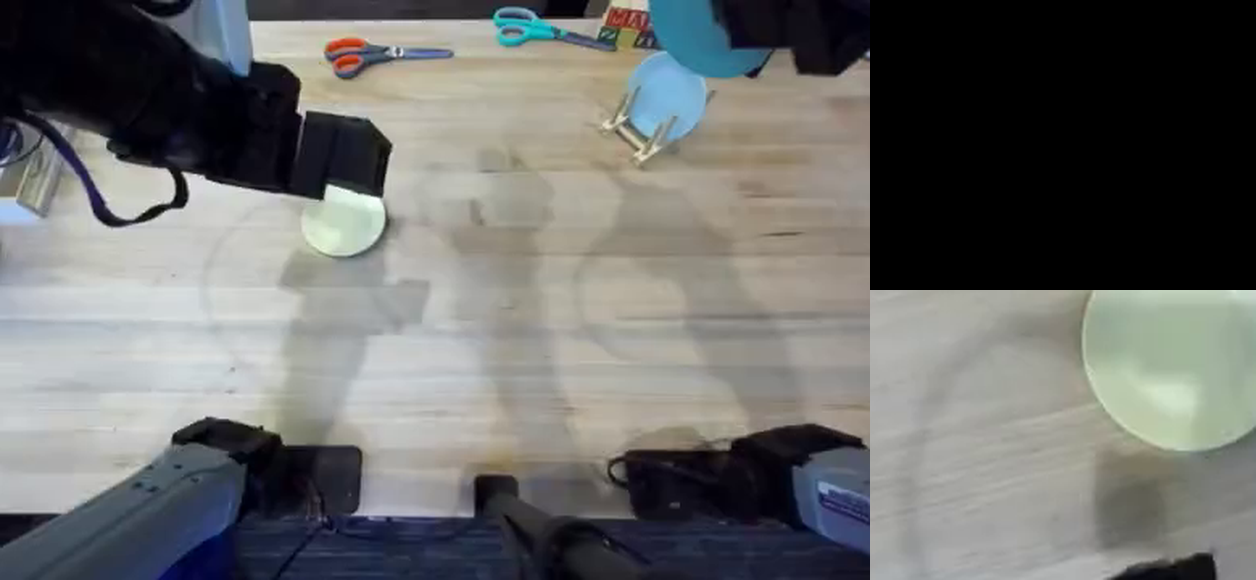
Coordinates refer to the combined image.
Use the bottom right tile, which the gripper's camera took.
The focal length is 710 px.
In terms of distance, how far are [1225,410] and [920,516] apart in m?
0.181

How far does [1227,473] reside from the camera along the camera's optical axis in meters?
0.401

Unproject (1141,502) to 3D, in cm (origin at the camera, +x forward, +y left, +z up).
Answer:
(40.8, -4.4, -3.8)

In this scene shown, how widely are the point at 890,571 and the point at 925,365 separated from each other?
0.384 ft

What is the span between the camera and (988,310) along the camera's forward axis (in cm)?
41.2

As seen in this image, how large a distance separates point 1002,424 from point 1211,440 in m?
0.117

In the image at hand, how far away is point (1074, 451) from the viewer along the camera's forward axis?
41.1cm

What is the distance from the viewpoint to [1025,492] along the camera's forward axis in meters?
0.415

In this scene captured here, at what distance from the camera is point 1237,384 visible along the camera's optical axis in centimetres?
39.3

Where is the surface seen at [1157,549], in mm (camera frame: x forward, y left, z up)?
(409, -54, -66)

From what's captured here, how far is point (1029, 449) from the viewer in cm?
41.4

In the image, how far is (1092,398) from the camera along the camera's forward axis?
1.338ft

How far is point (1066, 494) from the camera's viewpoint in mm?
413

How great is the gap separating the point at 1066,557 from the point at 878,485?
110 millimetres
